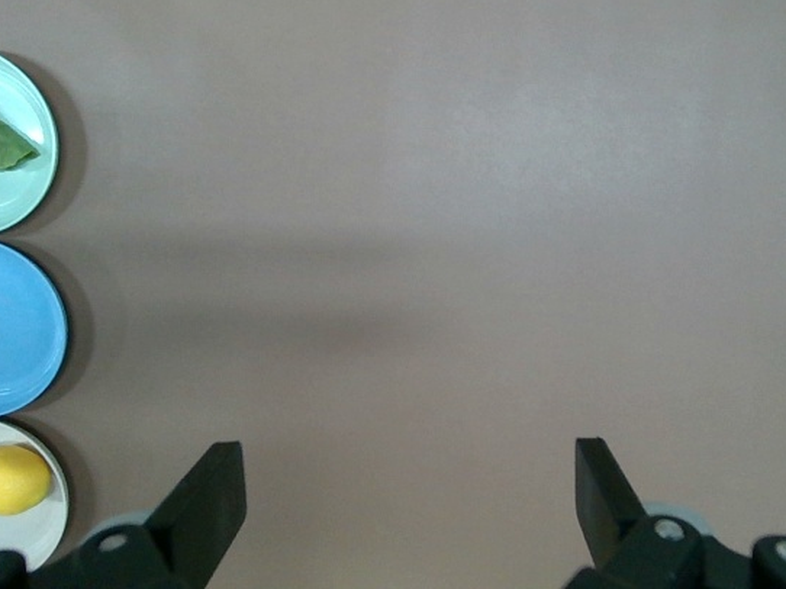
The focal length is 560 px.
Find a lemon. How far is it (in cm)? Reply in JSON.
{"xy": [10, 479], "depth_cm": 59.0}
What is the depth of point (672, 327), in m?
0.62
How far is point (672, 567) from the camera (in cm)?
9.3
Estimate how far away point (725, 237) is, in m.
0.61
